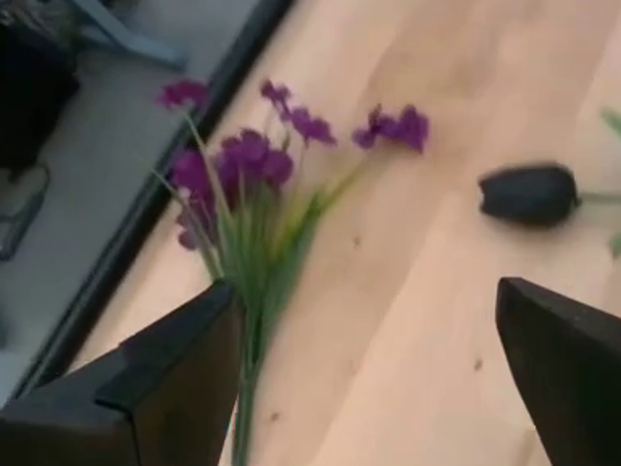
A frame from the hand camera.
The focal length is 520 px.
Along the viewing direction, how far away is pixel x=207, y=191?
342 mm.
Along the viewing direction, how far away is pixel x=289, y=365?
306 mm.
Along the viewing direction, how far away is pixel x=18, y=210?
2116 mm.
Along the viewing direction, how far away is pixel x=104, y=300?
397 mm.
